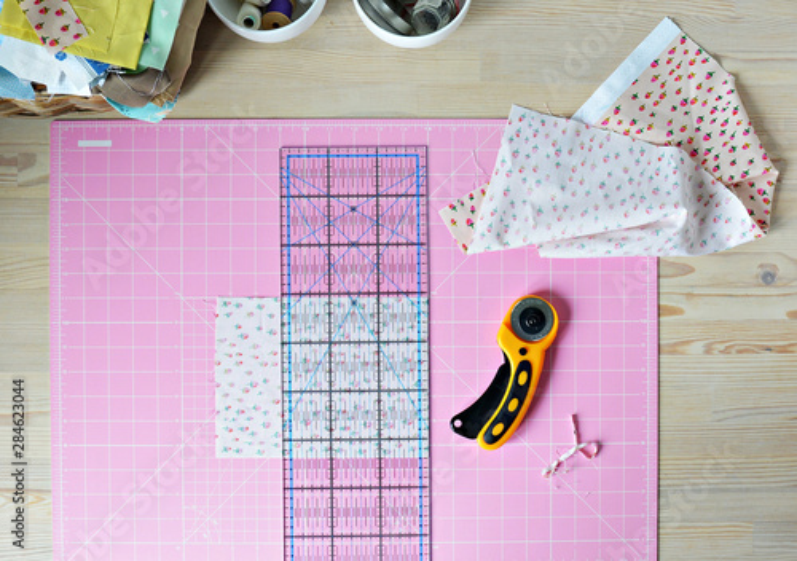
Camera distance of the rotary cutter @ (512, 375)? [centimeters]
Around 86.1 centimeters

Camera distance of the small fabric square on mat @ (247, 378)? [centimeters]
Around 87.2 centimeters

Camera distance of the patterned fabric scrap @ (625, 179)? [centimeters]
Around 85.7 centimeters

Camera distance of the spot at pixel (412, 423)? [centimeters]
Around 87.5 centimeters

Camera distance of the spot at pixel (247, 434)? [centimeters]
Around 87.1 centimeters

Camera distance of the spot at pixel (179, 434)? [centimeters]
Around 87.3 centimeters

